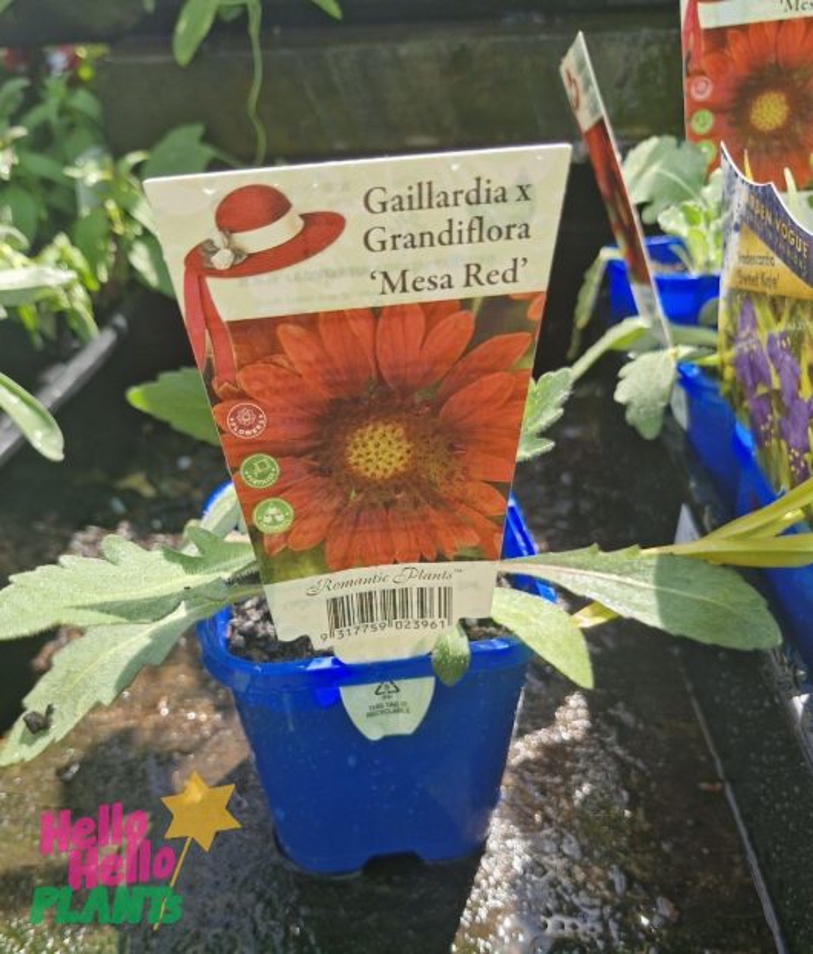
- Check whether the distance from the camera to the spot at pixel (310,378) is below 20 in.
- Yes.
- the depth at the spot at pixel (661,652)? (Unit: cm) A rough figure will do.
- 48 cm.
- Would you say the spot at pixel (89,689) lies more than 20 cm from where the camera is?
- Yes.
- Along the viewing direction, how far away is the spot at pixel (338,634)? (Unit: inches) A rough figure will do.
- 13 in.
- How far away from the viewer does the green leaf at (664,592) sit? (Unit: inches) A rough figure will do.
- 14 in.
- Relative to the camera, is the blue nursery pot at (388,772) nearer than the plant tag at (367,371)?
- No.
